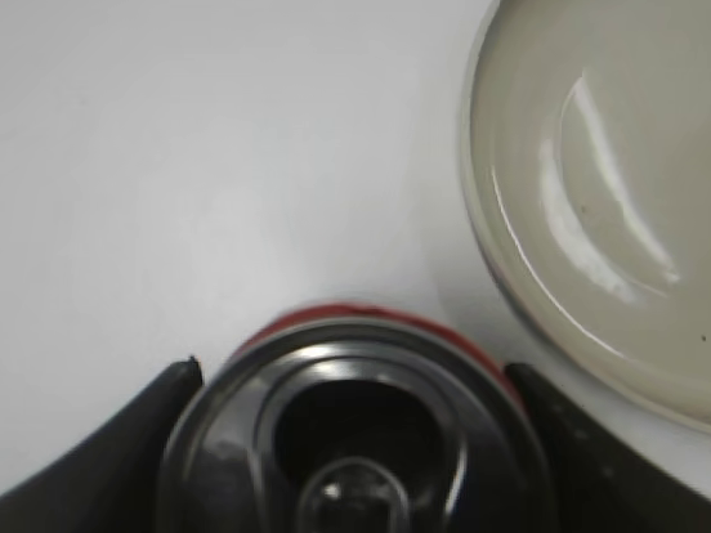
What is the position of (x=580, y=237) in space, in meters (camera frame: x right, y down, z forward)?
(0.066, -0.009, 0.188)

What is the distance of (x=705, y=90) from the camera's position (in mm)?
190

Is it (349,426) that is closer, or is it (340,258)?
(349,426)

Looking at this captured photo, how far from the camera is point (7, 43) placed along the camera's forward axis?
8.08 inches

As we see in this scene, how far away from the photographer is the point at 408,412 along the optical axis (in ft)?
0.283

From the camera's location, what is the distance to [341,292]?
7.84 inches

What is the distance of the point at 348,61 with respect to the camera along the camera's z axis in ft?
0.683

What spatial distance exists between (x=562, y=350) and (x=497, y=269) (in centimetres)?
2.9

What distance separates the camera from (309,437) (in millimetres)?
86

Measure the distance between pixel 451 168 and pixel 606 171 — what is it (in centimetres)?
4.5

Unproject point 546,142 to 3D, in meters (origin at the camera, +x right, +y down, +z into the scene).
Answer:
(0.057, -0.037, 0.190)

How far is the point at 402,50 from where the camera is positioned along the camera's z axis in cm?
20.7

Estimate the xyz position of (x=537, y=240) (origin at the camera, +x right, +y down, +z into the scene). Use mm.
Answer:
(54, -8, 188)

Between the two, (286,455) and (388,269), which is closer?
(286,455)

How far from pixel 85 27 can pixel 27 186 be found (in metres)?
0.056

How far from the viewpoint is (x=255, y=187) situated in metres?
0.204

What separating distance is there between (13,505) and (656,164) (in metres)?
0.181

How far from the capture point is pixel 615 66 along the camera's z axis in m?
0.191

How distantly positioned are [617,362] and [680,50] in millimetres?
95

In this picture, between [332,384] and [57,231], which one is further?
[57,231]

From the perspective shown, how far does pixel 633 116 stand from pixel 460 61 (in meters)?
0.055
